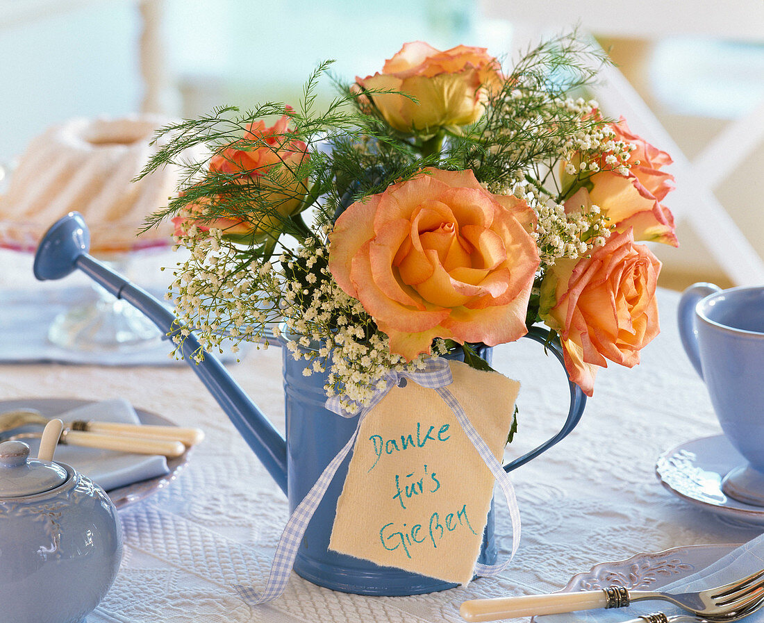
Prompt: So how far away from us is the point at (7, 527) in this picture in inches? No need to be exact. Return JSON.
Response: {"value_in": 21}

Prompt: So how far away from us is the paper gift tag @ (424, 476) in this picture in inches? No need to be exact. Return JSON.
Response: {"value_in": 22}

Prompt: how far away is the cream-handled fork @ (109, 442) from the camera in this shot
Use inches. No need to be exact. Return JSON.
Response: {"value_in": 27}

